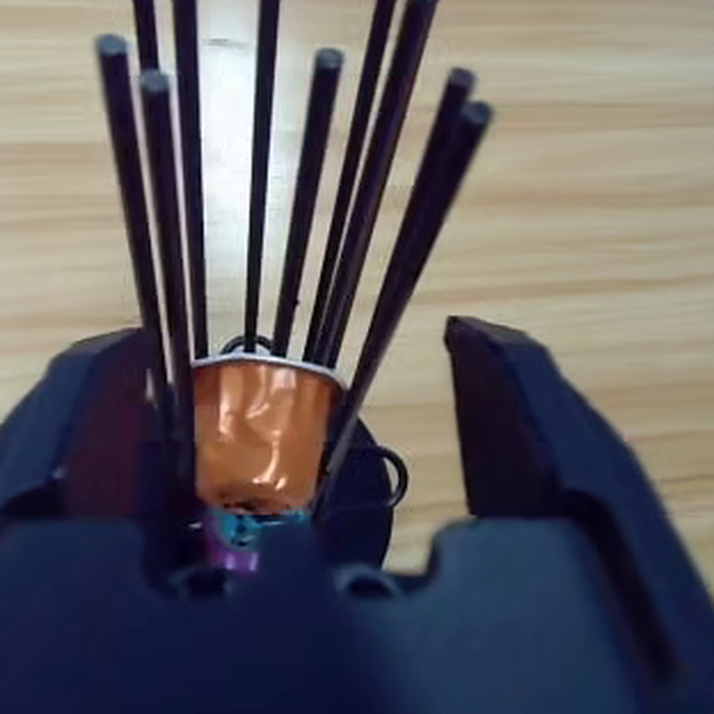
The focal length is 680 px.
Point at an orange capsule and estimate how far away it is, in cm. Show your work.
Pixel: (266, 433)
Opposite edges: (196, 424), (323, 444)
Size in the image = sqrt((323 - 196)^2 + (444 - 424)^2) = 129 px
Actual size ≈ 2.2 cm
Distance = focal length * actual size / size in the image = 680 * 2.2 / 129 = 11.6 cm
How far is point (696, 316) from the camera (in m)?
0.331
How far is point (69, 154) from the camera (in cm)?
34.1
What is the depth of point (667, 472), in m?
0.285
